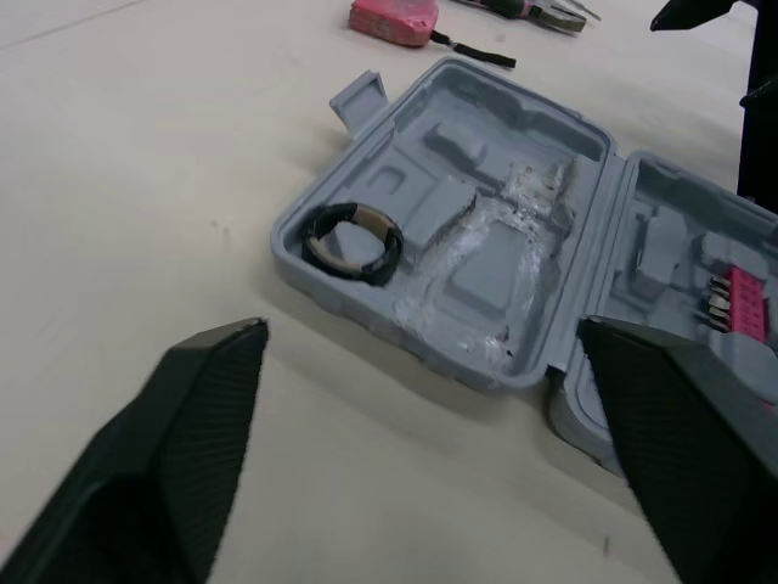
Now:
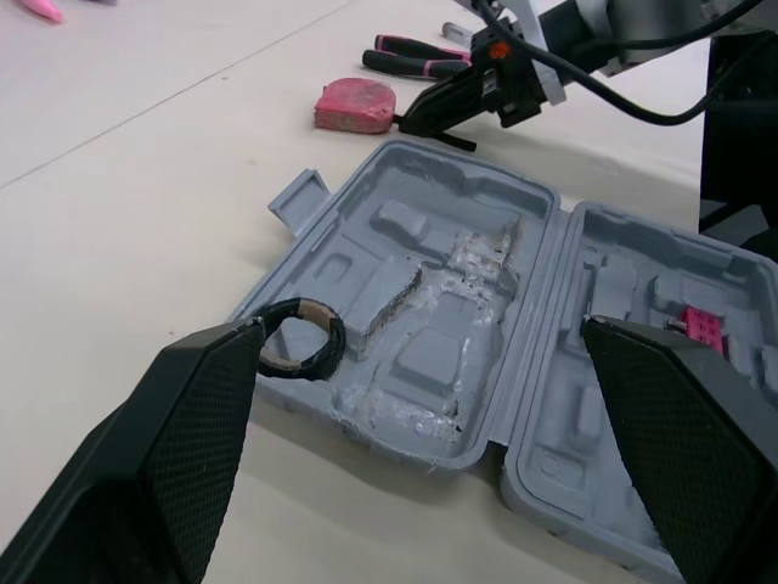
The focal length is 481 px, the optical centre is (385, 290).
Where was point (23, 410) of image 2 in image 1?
[59, 280]
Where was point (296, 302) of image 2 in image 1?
[352, 207]
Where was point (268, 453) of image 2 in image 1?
[318, 354]
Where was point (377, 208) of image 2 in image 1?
[433, 126]
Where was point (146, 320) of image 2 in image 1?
[187, 206]
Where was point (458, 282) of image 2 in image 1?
[510, 213]
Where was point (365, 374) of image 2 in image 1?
[418, 288]
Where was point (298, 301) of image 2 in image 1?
[355, 206]
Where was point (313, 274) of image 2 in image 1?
[365, 183]
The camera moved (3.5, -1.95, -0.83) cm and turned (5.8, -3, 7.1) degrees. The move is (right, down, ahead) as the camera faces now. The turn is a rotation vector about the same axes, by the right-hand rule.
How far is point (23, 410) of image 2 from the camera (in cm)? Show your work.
In image 1: (59, 280)
Lens distortion: small
Corrected for the turn = (59, 280) rotated by (-5.8, 3, -7.1) degrees = (97, 366)
Shift in x = 97 - 23 = 74 px
Pixels from centre = 97 - 385 = -288 px
Depth = (focal length * move right - pixels from centre * move ahead) / shift = (481 * 3.5 - (-288) * (-0.83)) / 74 = (1683.5 - 239.04) / 74 = 1444.46 / 74 = 19.5 cm
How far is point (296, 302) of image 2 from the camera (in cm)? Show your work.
In image 1: (352, 207)
Lens distortion: small
Corrected for the turn = (352, 207) rotated by (-5.8, 3, -7.1) degrees = (371, 260)
Shift in x = 371 - 296 = 75 px
Pixels from centre = 371 - 385 = -14 px
Depth = (focal length * move right - pixels from centre * move ahead) / shift = (481 * 3.5 - (-14) * (-0.83)) / 75 = (1683.5 - 11.62) / 75 = 1671.88 / 75 = 22.3 cm
